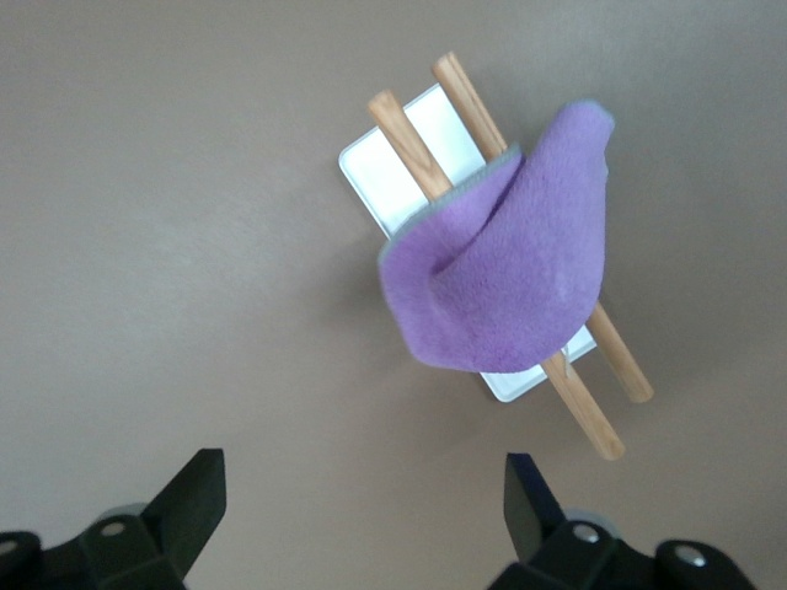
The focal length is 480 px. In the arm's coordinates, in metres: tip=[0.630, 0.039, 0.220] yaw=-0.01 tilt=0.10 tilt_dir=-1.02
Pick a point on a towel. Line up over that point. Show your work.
Towel: pixel (493, 271)
Spot straight below the gripper: (369, 329)
Error right in the image ≈ 0.064 m
Error up in the image ≈ 0.062 m
Image right, in the arm's axes = (cos(yaw), sin(yaw)) = (cos(-0.01), sin(-0.01)) = (1.000, -0.010)
Image up, in the arm's axes = (-sin(yaw), cos(yaw)) = (0.010, 1.000)
Move = error right · image right + error up · image up = 0.064 · (1.000, -0.010) + 0.062 · (0.010, 1.000) = (0.065, 0.061) m
Goal = tip + move = (0.630, 0.039) + (0.065, 0.061) = (0.695, 0.100) m
Distance to move = √(0.065² + 0.061²) = 0.089 m
Lined up before the move (within 0.02 m)? 0.089 ≥ 0.02, so no
